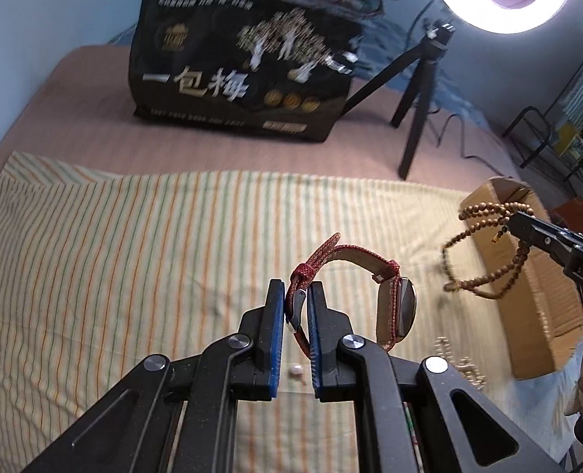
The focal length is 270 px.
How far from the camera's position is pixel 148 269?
0.613 ft

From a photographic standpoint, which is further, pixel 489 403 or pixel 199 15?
pixel 199 15

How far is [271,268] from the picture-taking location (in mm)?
216

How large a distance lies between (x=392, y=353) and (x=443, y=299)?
0.086 m

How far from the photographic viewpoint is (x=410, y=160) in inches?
12.38

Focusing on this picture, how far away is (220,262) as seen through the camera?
0.679 ft

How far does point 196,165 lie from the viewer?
247mm

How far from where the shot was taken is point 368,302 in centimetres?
22.1

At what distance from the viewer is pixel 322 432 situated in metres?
0.160

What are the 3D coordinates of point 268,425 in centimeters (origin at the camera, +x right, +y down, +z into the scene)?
(-1.6, 13.3, 15.6)

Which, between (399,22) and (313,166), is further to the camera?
(399,22)

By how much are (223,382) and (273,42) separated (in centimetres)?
27.4

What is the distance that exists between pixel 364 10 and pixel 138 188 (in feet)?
3.399

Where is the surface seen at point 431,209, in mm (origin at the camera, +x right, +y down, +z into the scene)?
(171, -32, 300)

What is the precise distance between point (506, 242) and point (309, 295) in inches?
10.34

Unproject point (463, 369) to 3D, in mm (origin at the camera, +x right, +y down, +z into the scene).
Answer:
(167, 134, 204)

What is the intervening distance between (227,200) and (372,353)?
0.192 meters

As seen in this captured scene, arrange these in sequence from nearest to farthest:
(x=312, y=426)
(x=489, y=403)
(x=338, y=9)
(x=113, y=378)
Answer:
(x=489, y=403) → (x=113, y=378) → (x=312, y=426) → (x=338, y=9)

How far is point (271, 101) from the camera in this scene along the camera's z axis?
0.253 meters

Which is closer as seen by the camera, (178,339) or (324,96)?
(178,339)

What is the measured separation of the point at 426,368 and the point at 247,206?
20.0 centimetres

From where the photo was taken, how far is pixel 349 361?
0.076 meters

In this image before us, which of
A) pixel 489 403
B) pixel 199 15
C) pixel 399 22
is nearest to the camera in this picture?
pixel 489 403
